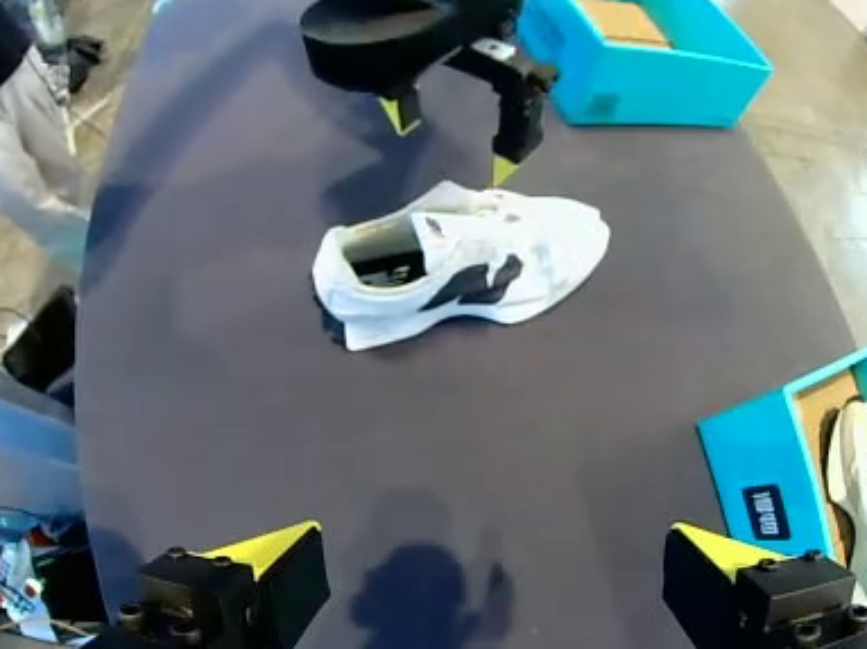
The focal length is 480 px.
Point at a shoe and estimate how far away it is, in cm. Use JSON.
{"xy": [494, 254], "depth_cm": 39.1}
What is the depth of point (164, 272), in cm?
42.3
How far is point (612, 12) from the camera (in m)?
0.694
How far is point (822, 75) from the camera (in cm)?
232.9
